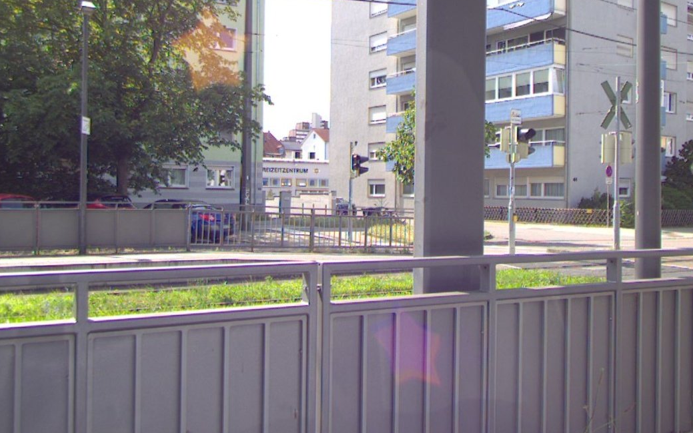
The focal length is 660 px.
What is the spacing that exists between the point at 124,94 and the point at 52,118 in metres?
5.09

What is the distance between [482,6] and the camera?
2611 millimetres

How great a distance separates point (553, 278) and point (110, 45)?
1739 cm

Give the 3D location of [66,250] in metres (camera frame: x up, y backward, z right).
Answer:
(-0.60, -12.22, -5.25)

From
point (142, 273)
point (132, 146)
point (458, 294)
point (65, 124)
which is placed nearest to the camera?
point (458, 294)

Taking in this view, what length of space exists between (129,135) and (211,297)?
16272mm

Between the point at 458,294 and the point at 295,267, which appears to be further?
the point at 295,267

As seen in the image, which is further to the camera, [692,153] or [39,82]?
[692,153]

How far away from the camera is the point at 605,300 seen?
8.93 meters

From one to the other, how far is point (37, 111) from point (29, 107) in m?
1.90

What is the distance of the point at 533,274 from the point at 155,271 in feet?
21.3

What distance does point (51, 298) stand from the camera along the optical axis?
317 inches

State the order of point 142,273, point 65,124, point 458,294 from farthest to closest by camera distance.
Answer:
point 65,124 > point 142,273 > point 458,294

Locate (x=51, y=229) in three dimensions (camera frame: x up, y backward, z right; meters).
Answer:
(-0.24, -12.26, -5.54)

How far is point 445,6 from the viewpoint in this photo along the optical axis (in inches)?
99.6

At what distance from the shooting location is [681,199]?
3572 cm

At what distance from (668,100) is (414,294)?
1574 inches

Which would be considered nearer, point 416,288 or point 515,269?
point 416,288

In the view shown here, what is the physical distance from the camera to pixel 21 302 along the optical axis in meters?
8.17

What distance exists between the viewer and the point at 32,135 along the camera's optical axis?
64.6 feet

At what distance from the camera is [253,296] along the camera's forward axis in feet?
29.4

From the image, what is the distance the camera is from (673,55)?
42505 mm

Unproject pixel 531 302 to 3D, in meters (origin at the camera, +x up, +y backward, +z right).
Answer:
(-1.07, -8.70, 2.42)
